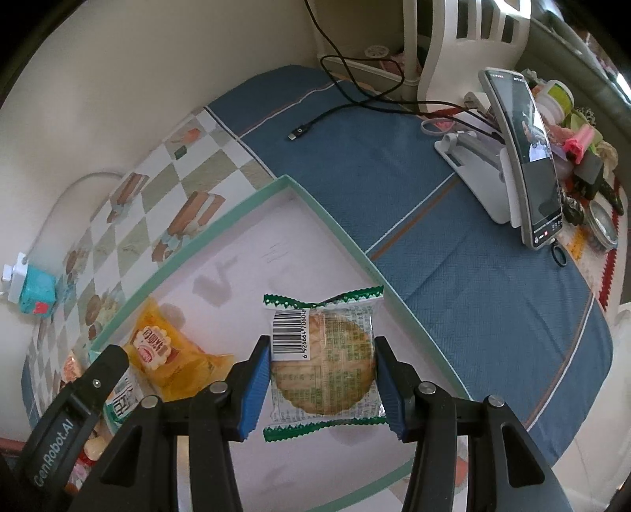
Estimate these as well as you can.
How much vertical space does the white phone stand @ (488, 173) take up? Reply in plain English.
I'd say 53 millimeters.
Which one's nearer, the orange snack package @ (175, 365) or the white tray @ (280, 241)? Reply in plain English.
Going with the orange snack package.
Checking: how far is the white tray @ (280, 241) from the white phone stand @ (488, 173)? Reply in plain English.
It's about 218 millimeters.
